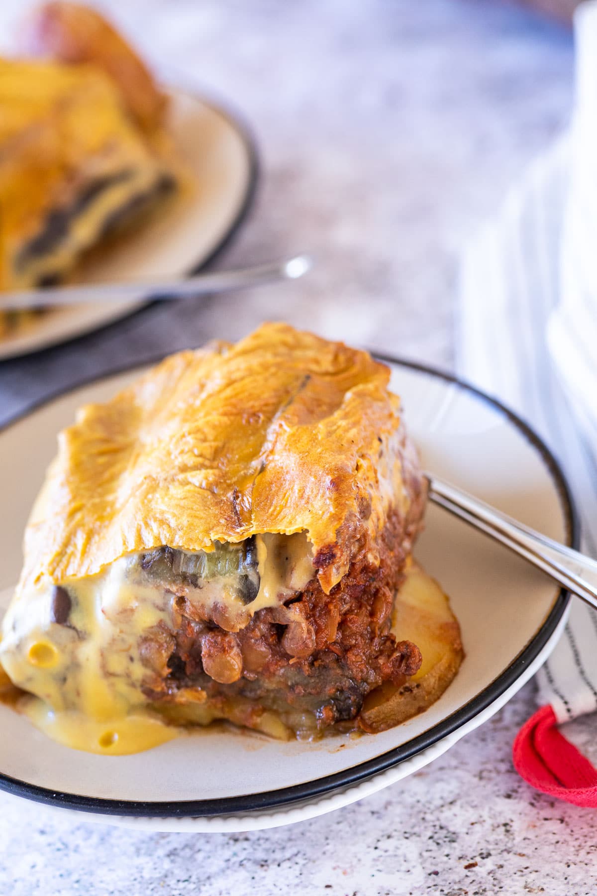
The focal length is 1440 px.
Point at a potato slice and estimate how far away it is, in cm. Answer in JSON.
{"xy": [432, 644], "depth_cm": 36.8}
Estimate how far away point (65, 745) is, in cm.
36.6
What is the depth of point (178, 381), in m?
0.41
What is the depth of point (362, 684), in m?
0.36
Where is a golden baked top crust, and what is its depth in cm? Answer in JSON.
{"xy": [227, 458], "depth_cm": 37.1}
